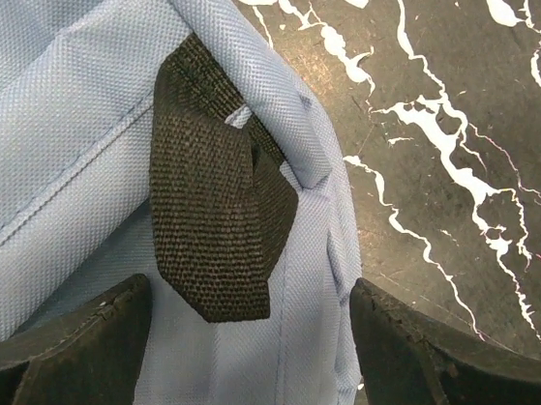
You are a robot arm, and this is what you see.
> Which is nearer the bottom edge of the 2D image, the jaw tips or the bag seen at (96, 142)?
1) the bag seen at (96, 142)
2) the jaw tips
2
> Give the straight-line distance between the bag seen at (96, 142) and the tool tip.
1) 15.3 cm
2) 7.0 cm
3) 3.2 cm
2
